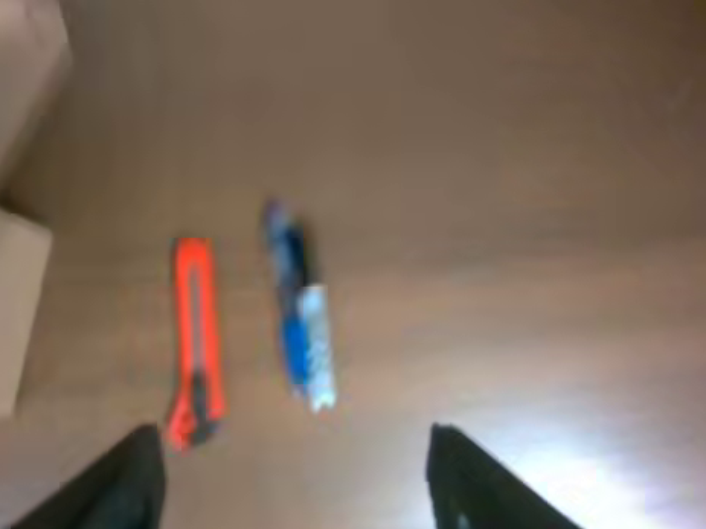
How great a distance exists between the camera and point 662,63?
44.5 cm

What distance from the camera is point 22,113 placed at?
1.157 ft

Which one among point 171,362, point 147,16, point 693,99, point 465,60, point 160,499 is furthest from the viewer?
point 693,99

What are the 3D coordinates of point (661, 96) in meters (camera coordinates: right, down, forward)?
(0.255, -0.140, 0.441)

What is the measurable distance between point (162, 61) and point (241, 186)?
0.119 meters

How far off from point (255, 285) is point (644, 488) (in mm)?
333

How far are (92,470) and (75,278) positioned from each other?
32.4cm

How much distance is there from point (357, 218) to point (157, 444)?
1.014ft

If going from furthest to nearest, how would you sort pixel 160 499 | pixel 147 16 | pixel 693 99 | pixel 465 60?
1. pixel 693 99
2. pixel 465 60
3. pixel 147 16
4. pixel 160 499

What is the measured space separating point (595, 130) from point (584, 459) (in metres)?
0.261

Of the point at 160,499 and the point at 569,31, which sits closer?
the point at 160,499

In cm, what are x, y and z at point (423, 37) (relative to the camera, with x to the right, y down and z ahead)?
(5.6, -18.6, 41.3)

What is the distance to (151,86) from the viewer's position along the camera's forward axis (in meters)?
0.371

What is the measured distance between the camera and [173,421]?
13.47 inches

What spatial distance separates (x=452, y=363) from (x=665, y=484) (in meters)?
0.188

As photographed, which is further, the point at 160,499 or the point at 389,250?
the point at 389,250

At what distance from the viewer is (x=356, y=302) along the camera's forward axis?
0.378 meters

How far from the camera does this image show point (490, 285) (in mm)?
397

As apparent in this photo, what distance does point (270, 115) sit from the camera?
0.384m

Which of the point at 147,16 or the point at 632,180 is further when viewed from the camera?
the point at 632,180

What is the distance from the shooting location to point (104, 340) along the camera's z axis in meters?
0.344

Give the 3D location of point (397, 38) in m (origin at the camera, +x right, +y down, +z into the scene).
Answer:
(0.035, -0.184, 0.409)

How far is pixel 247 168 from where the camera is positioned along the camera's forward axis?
1.234 ft
